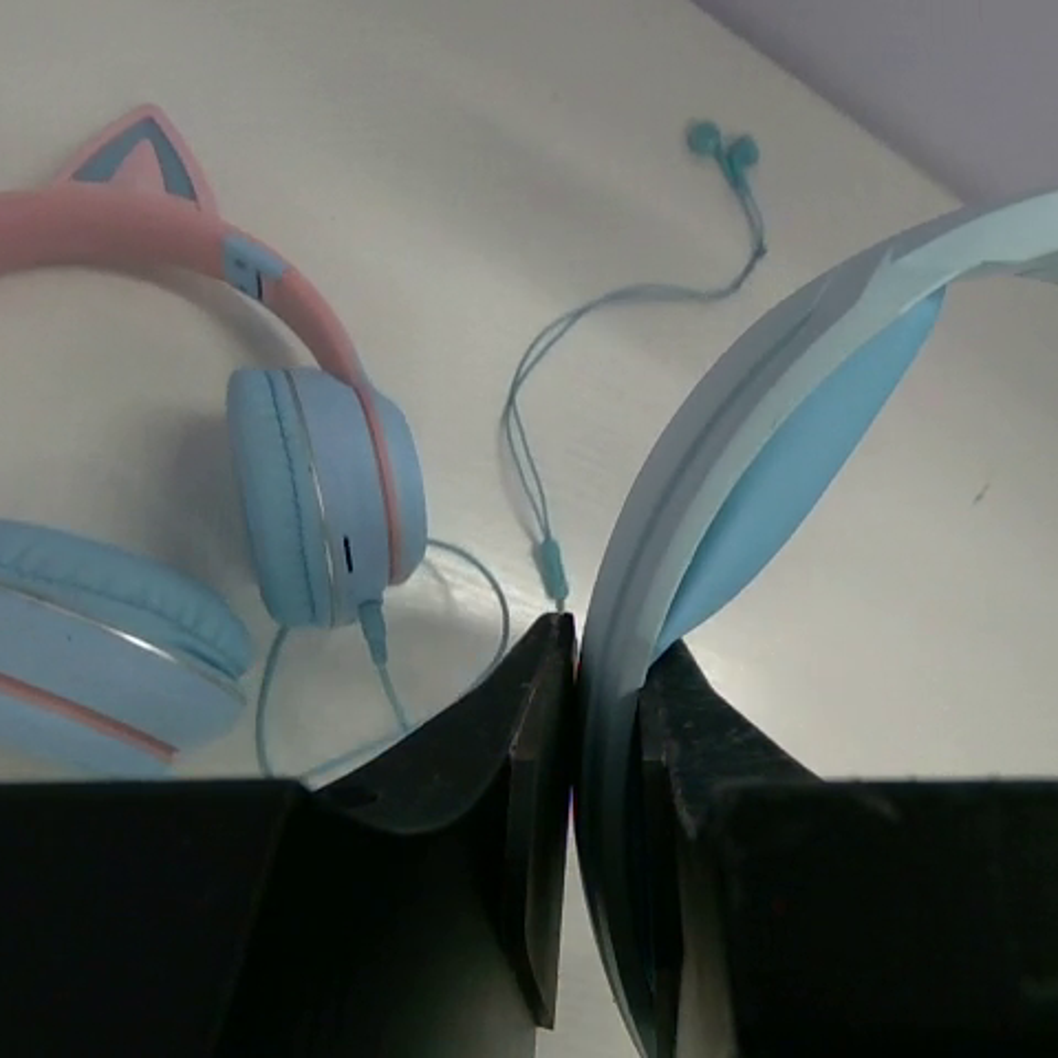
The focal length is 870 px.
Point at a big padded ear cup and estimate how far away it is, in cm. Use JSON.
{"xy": [84, 655], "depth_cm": 21.5}
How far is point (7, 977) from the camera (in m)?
0.03
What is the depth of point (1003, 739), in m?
0.46
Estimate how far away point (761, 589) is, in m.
0.41
